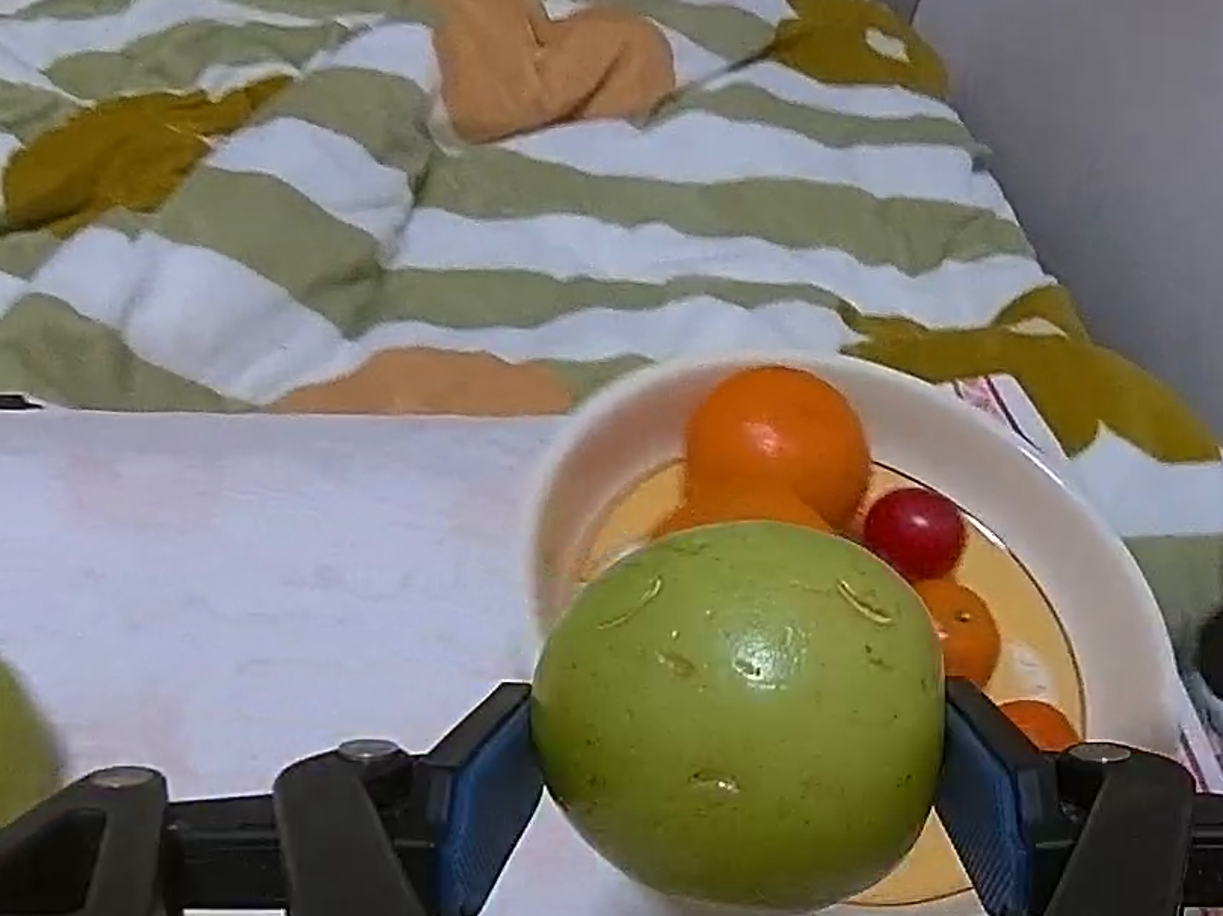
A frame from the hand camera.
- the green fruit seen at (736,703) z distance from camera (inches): 4.8
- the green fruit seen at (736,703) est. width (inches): 1.9
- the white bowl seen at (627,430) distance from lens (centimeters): 33.3
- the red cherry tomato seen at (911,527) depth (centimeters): 33.8
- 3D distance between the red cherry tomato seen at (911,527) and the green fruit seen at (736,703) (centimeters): 22.2
